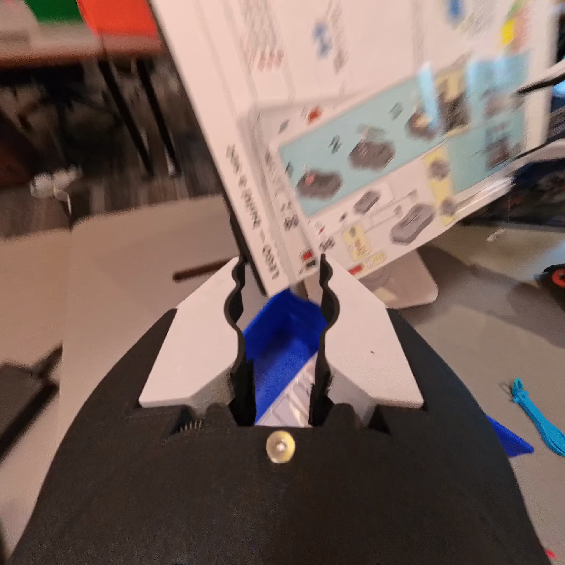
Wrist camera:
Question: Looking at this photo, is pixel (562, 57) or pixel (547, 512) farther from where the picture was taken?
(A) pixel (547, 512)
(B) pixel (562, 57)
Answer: B

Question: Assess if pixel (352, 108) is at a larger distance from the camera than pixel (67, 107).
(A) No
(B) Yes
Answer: A

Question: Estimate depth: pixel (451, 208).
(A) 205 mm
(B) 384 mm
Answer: A

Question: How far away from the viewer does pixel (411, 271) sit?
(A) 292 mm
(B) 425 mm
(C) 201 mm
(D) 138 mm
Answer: B

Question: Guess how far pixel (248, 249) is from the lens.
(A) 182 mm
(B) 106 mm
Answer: A

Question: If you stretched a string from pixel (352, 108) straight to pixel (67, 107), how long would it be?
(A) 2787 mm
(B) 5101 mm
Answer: A

